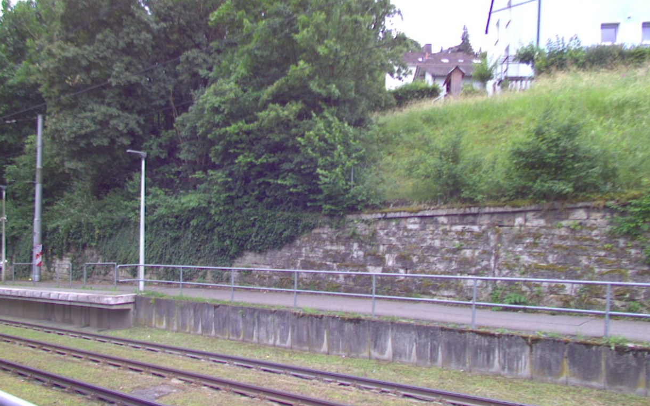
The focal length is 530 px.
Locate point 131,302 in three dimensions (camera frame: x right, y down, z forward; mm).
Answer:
(-5650, 2823, 14835)

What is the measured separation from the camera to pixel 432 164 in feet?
42.6

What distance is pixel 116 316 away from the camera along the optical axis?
1528 cm

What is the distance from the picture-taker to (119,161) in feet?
76.8

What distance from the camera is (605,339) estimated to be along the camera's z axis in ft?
26.8

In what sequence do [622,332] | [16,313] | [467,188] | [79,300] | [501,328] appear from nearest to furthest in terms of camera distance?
[622,332] < [501,328] < [467,188] < [79,300] < [16,313]

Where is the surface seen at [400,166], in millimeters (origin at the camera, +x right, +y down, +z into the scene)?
(1874, -870, 13792)

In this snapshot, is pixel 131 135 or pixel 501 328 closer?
pixel 501 328

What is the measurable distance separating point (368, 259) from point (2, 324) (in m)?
12.8

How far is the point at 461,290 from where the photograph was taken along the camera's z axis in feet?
40.8

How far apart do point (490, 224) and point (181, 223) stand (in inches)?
418

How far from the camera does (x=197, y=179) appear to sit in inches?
823

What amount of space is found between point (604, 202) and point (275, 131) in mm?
8283

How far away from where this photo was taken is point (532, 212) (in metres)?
11.9

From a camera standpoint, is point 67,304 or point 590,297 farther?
point 67,304

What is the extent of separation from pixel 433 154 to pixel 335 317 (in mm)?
4851

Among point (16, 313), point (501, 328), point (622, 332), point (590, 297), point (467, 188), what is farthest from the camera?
point (16, 313)

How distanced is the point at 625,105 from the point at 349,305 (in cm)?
813

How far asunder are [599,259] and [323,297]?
6263 mm

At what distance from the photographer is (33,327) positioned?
15.7m

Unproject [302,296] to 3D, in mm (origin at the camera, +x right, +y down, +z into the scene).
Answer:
(-618, 2463, 14218)

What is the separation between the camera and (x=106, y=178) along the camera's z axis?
23822mm

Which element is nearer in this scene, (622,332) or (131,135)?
(622,332)
